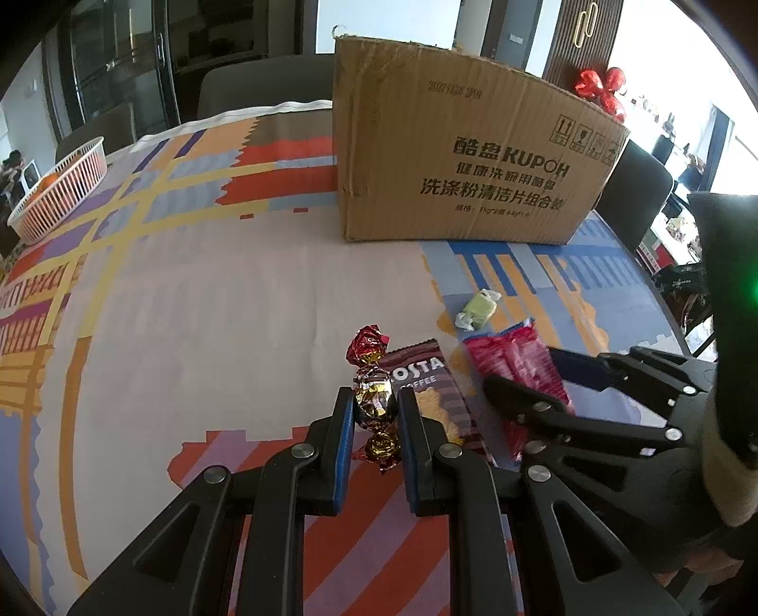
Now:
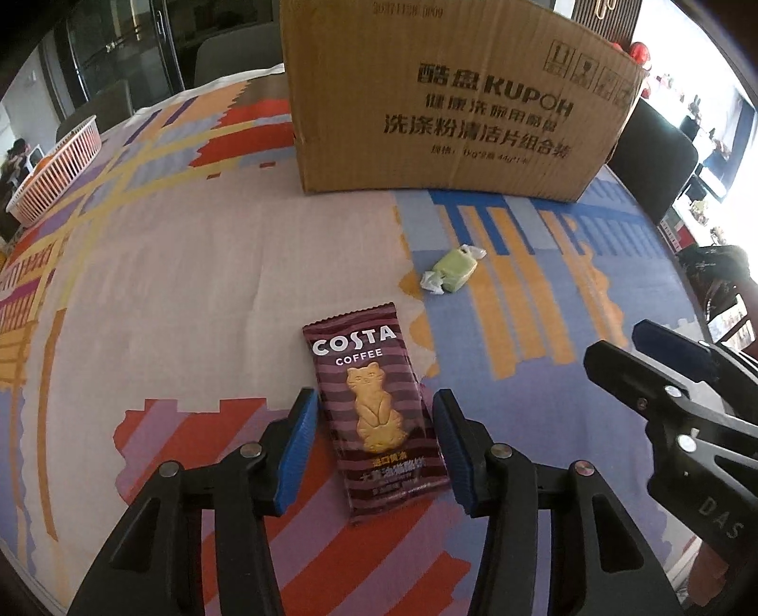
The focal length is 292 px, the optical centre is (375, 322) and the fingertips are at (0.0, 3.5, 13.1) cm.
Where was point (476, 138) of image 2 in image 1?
[491, 198]
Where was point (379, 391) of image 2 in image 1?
[438, 408]
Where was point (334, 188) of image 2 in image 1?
[371, 238]
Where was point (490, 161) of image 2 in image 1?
[500, 216]
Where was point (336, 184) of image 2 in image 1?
[373, 234]
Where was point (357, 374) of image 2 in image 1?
[420, 396]
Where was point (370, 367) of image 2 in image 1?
[428, 391]
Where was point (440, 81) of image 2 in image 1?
[471, 152]
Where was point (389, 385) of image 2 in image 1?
[444, 404]
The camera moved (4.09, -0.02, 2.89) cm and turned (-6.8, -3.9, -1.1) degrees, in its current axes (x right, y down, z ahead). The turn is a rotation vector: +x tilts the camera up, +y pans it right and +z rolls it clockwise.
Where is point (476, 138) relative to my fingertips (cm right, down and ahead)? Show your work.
In image 1: (491, 198)
Lens distortion: noticeable, but triangulation still works here
Corrected for the turn = (491, 198) rotated by (6.8, 3.9, 1.1) degrees = (526, 153)
Parallax in x = 526 - 476 = 50 px
Pixels from centre = 526 - 375 = 151 px
Depth = (focal length * move right - pixels from centre * move ahead) / parallax = (292 * 4.09 - 151 * 2.89) / 50 = (1194.28 - 436.39) / 50 = 757.89 / 50 = 15.2 cm
Right of the camera: about 6.4 cm
Down from the camera: about -11.8 cm
Offset = (right, down, depth) - fingertips = (6.4, -11.8, 15.2) - (0.0, 3.5, 13.1) = (6.4, -15.3, 2.1) cm
Between the fingers? no
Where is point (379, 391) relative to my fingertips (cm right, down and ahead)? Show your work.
In image 1: (438, 408)
Lens distortion: small
Corrected for the turn = (438, 408) rotated by (6.8, 3.9, 1.1) degrees = (456, 374)
Parallax in x = 456 - 379 = 77 px
Pixels from centre = 456 - 375 = 81 px
Depth = (focal length * move right - pixels from centre * move ahead) / parallax = (292 * 4.09 - 81 * 2.89) / 77 = (1194.28 - 234.09) / 77 = 960.19 / 77 = 12.5 cm
Right of the camera = (x - centre x) * depth / focal length = (379 - 375) * 12.5 / 292 = 0.2 cm
Down from the camera = (y - centre y) * depth / focal length = (391 - 322) * 12.5 / 292 = 3.0 cm
Offset = (right, down, depth) - fingertips = (0.2, 3.0, 12.5) - (0.0, 3.5, 13.1) = (0.2, -0.5, -0.6) cm
Between the fingers? yes
